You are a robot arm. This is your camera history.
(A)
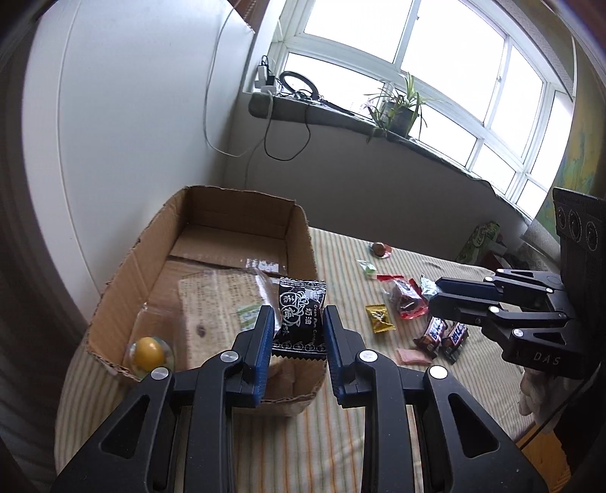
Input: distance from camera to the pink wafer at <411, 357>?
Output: Roughly 232 millimetres.
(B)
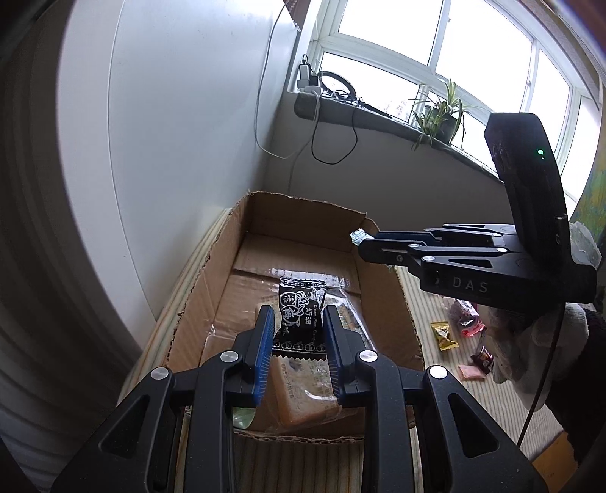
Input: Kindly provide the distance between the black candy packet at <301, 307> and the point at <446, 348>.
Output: Roughly 220 millimetres.
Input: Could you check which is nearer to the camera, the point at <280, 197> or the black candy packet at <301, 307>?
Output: The black candy packet at <301, 307>.
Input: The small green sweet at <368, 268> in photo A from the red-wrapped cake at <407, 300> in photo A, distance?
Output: Roughly 82 millimetres.
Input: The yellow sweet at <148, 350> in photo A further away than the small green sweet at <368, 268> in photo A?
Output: No.
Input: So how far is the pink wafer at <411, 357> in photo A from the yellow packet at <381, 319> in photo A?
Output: Roughly 62 millimetres.
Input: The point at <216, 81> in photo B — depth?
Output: Roughly 191 millimetres.
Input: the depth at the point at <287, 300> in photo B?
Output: Roughly 127 millimetres.
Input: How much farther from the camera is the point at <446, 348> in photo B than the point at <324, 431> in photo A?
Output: 69 millimetres.
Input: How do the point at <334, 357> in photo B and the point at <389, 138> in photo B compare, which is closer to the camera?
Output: The point at <334, 357> in photo B.
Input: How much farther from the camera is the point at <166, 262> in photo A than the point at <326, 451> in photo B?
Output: 119 millimetres.
